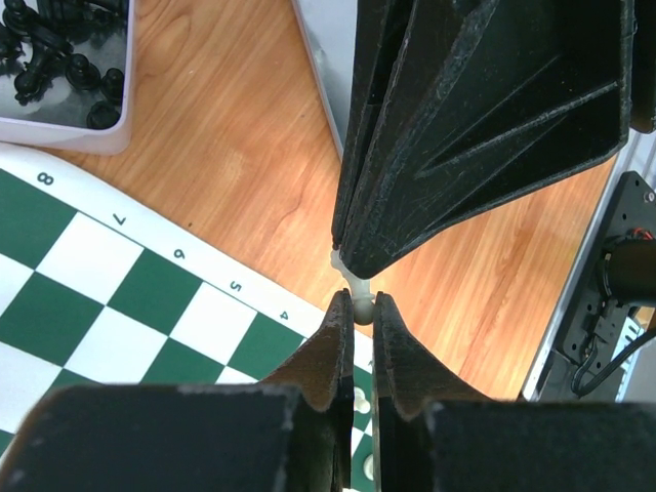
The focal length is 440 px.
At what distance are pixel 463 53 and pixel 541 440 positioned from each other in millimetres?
68

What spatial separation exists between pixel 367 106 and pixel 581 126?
0.182 ft

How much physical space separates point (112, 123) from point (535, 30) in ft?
0.72

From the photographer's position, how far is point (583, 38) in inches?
3.50

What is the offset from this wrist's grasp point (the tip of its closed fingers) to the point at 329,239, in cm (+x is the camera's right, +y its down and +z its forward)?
(-1.1, -2.3, 15.2)

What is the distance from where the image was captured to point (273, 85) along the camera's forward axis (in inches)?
11.30

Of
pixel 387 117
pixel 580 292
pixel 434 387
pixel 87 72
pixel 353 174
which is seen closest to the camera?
pixel 434 387

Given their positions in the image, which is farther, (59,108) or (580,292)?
(580,292)

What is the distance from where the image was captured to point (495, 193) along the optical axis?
0.386 feet

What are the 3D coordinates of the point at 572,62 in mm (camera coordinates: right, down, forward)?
(55, -42, 95)

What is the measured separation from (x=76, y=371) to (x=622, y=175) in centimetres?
47.9

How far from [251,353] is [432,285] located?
141mm

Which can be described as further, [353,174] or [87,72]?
[87,72]

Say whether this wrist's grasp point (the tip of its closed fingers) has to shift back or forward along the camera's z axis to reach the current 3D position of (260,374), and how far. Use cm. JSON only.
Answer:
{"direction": "forward", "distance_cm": 13.3}

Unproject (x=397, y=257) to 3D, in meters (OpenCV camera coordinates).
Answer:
(0.020, 0.003, 0.126)

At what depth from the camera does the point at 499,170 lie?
0.12 m

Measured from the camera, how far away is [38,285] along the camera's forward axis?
0.787 feet

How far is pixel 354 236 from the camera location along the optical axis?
0.385 feet

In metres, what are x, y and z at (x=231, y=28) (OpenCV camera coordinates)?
(-0.058, -0.133, 0.277)

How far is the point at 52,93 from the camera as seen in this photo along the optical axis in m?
0.24

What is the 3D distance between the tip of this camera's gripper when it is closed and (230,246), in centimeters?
14.8

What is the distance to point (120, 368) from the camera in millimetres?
253

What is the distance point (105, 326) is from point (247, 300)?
77mm

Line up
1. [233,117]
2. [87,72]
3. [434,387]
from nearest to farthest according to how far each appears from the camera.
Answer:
[434,387] < [87,72] < [233,117]

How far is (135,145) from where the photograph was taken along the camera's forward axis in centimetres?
25.8

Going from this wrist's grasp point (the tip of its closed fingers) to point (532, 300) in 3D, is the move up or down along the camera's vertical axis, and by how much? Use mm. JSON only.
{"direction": "down", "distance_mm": 29}

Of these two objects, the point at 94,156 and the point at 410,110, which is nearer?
the point at 410,110
